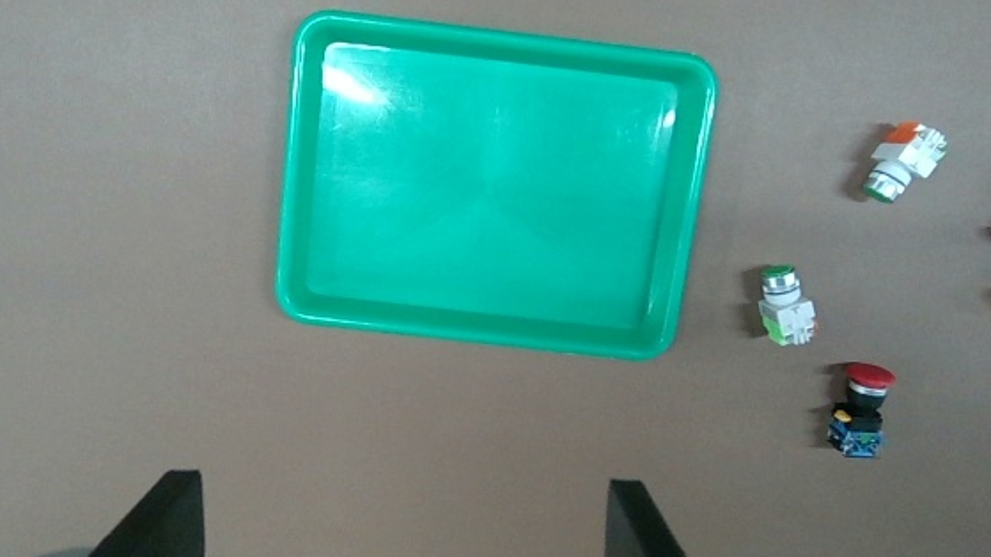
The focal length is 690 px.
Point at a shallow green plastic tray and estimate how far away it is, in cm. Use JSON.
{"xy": [491, 185], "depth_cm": 58.0}
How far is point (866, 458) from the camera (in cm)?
63.1
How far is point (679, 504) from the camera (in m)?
0.639
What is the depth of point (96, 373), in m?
0.611
